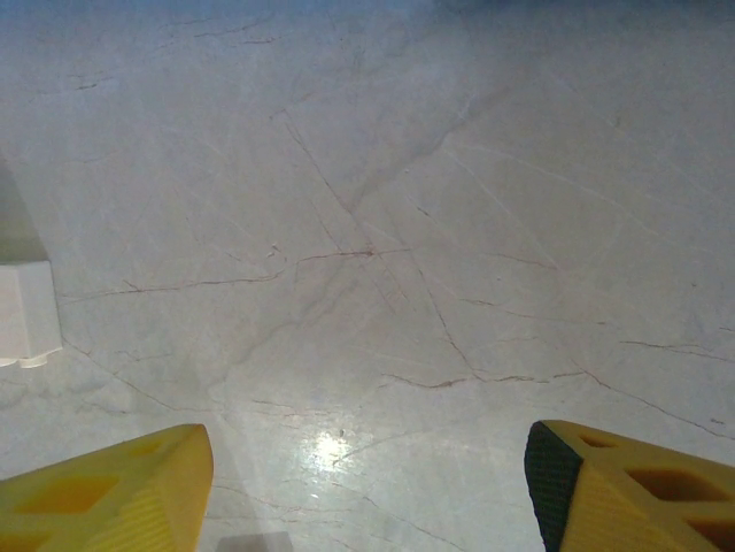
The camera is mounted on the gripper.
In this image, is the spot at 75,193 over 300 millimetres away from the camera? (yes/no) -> No.
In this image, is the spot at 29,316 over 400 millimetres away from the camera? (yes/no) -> No.
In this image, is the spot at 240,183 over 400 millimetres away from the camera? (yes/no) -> No.
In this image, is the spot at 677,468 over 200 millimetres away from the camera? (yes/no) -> No.
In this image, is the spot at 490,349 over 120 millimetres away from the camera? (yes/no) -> Yes.
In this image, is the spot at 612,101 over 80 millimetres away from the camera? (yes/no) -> Yes.
